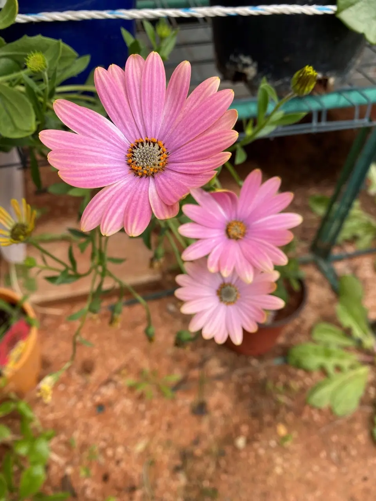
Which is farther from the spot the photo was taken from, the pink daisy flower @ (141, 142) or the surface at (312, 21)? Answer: the surface at (312, 21)
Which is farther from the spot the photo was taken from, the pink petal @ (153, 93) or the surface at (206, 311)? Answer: the surface at (206, 311)
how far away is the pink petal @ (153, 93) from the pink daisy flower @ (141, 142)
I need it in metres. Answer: about 0.019 metres
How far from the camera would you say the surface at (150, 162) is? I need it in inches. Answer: about 8.0 inches
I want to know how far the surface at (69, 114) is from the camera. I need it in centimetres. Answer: about 19.1 centimetres
